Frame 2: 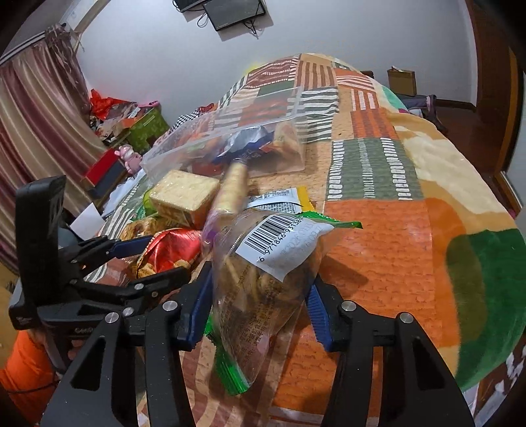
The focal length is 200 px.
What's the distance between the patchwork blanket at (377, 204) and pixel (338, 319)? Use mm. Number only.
135
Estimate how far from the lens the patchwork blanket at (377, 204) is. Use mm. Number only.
163
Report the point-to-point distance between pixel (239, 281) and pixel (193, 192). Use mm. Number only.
152
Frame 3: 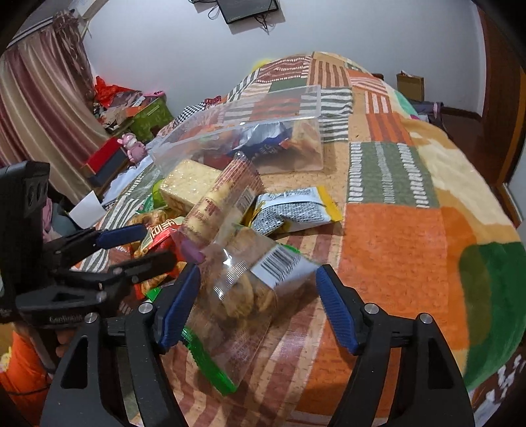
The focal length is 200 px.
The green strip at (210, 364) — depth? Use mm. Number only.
89
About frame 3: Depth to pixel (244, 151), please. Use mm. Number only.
245
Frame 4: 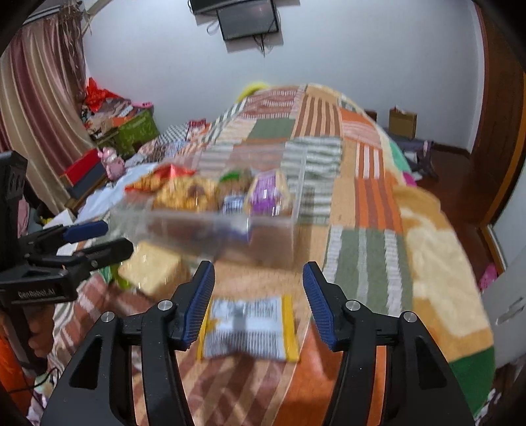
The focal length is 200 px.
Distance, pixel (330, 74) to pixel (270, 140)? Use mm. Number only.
1227
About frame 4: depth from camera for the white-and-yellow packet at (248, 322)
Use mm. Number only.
151
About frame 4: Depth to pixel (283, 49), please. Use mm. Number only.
1072
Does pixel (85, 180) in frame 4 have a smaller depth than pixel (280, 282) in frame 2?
no
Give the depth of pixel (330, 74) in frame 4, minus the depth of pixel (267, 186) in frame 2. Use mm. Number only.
911
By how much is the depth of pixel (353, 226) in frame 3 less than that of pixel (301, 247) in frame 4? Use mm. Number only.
69
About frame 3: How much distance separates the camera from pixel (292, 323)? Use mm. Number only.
118
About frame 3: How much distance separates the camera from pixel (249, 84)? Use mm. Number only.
566
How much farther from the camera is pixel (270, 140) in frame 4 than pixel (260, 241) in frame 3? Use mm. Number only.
318
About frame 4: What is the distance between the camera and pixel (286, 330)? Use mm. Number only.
147
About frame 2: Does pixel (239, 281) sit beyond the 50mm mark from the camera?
yes
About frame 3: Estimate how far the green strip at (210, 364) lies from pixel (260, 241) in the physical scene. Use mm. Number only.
84
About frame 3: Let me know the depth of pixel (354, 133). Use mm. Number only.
266
